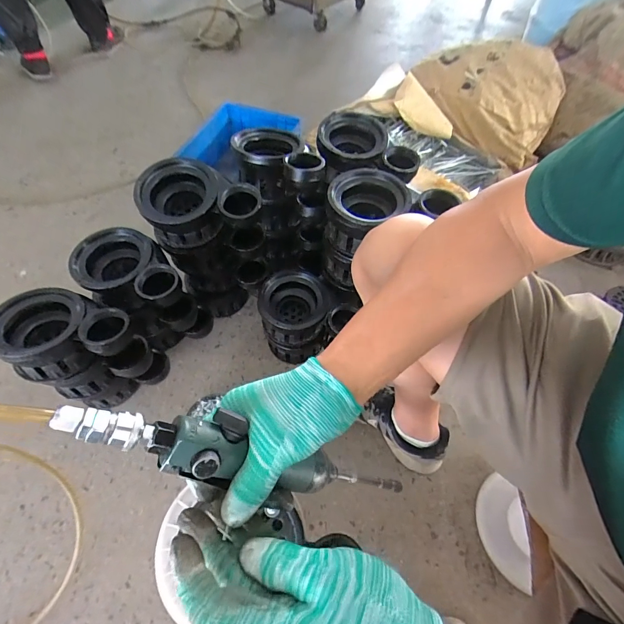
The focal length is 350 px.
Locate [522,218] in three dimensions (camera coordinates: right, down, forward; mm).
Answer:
(186, -83, 311)

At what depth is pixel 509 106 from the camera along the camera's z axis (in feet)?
3.605

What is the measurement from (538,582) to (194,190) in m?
0.795

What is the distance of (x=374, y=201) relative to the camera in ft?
2.166

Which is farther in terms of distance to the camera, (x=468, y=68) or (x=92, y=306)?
(x=468, y=68)

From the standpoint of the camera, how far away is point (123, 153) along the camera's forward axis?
1175 millimetres

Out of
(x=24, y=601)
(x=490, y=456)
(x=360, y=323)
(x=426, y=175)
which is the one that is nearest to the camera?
(x=360, y=323)

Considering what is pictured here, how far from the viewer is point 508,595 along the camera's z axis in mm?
603

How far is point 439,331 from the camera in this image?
321 mm

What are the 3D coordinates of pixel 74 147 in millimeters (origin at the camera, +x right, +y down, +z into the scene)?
(-837, -579, 1225)

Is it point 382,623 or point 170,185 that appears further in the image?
point 170,185

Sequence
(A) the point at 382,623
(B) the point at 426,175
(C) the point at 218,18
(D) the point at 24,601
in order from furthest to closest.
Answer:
(C) the point at 218,18 → (B) the point at 426,175 → (D) the point at 24,601 → (A) the point at 382,623

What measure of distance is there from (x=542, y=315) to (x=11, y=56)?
2141 mm

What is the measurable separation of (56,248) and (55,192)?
17.6cm

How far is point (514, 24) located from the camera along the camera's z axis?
76.96 inches

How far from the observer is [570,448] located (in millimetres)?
351

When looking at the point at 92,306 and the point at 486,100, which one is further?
the point at 486,100

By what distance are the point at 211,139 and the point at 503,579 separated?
1.396 m

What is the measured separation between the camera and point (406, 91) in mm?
1134

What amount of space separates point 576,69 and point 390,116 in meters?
0.576

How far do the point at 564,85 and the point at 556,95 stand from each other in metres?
0.034

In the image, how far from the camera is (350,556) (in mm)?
217

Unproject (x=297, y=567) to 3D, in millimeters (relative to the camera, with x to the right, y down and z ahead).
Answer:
(-9, 154, 209)
